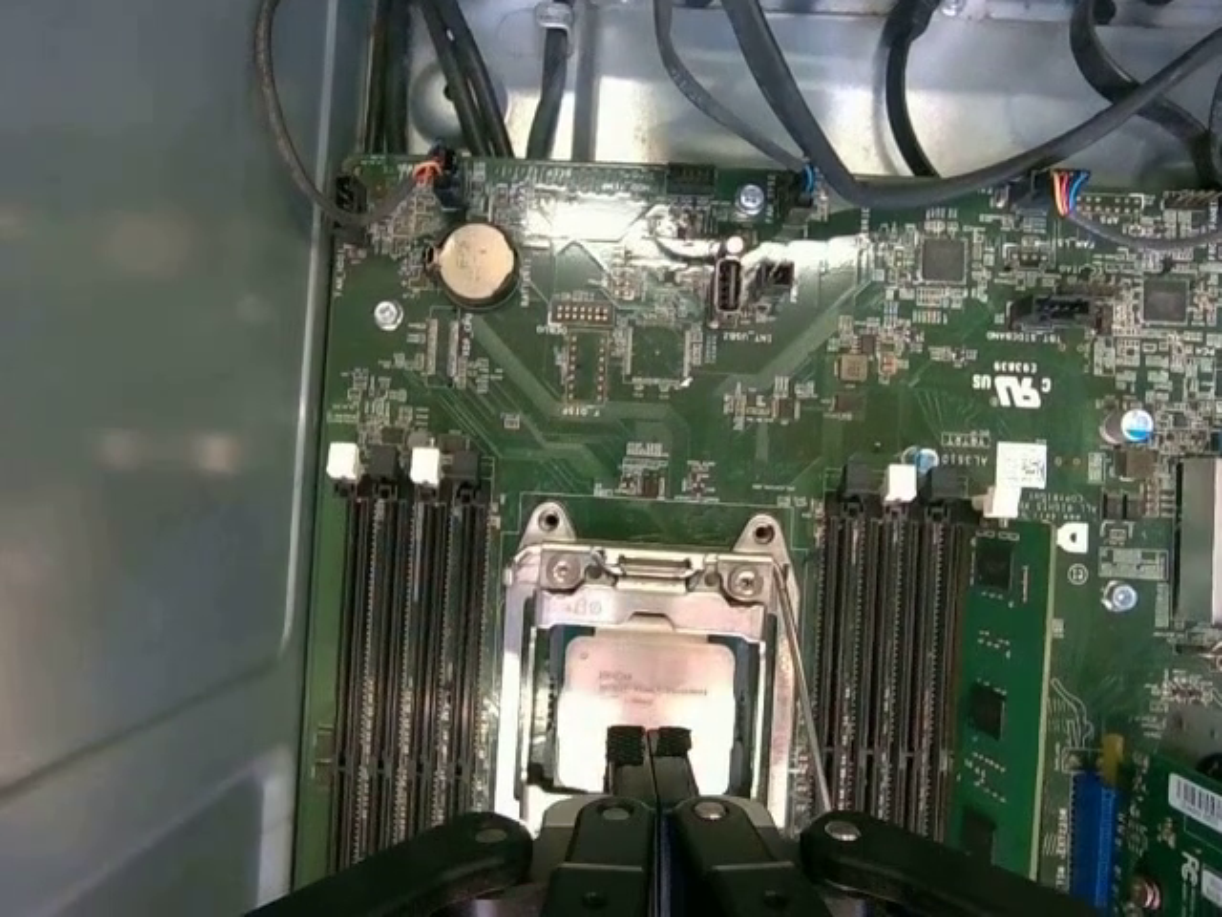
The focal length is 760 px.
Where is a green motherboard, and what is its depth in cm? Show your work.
Pixel: (663, 358)
Edge pixels: (317, 518), (1178, 549)
Size in the image = √((1178 - 317)² + (549 - 518)²) = 862 px
Real size ≈ 22.4 cm
Depth = focal length × real size / size in the image = 760 × 22.4 / 862 = 19.7 cm
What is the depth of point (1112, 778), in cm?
18.4
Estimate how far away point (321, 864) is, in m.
0.197
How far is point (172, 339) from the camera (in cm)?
14.0
